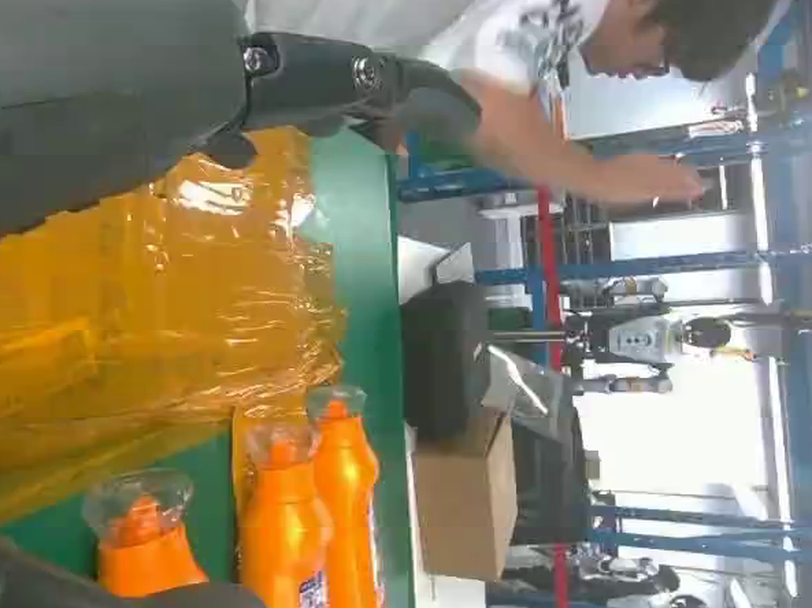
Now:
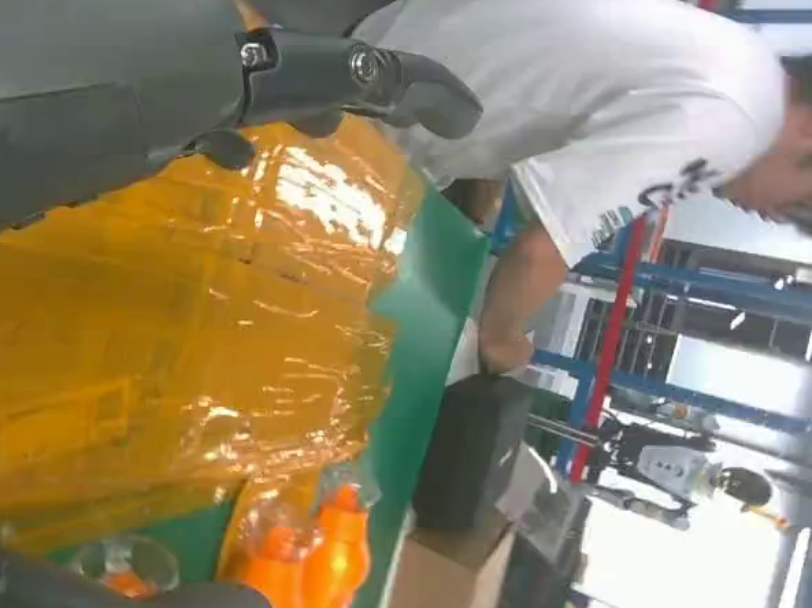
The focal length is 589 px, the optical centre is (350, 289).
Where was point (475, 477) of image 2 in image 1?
[455, 375]
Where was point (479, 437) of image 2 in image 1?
[446, 338]
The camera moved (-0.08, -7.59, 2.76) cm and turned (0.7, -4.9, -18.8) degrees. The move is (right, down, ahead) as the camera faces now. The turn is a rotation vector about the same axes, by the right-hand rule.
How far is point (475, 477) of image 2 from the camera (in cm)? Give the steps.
In image 1: (455, 375)
Lens distortion: small
Without the rotation = (455, 375) rotated by (-0.7, 4.9, 18.8) degrees = (472, 422)
Parallax in y = 422 - 477 = -55 px
Pixels from centre = 422 - 289 = 133 px
Depth = (focal length × move down - pixels from centre × move ahead) / parallax = (589 × (-7.59) - 133 × 2.76) / (-55) = (-4470.51 - 367.08) / (-55) = -4837.59 / (-55) = 88.0 cm
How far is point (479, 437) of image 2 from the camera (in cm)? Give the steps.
In image 1: (446, 338)
Lens distortion: small
Without the rotation = (446, 338) rotated by (-0.7, 4.9, 18.8) degrees = (475, 383)
Parallax in y = 383 - 437 = -54 px
Pixels from centre = 383 - 289 = 94 px
Depth = (focal length × move down - pixels from centre × move ahead) / parallax = (589 × (-7.59) - 94 × 2.76) / (-54) = (-4470.51 - 259.44) / (-54) = -4729.95 / (-54) = 87.6 cm
